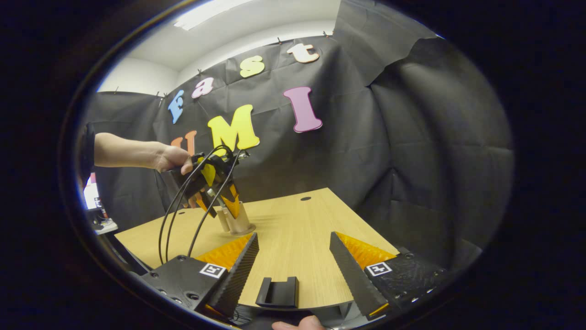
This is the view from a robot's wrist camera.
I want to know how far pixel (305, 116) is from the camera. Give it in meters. 0.755 m.
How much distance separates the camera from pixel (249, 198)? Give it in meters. 0.876 m.
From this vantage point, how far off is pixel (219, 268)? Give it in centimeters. 6.4 cm.
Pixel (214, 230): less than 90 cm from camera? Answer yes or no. Yes.
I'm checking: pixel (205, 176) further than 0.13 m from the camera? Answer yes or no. Yes.
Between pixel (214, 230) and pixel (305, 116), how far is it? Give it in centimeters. 75.2 cm.
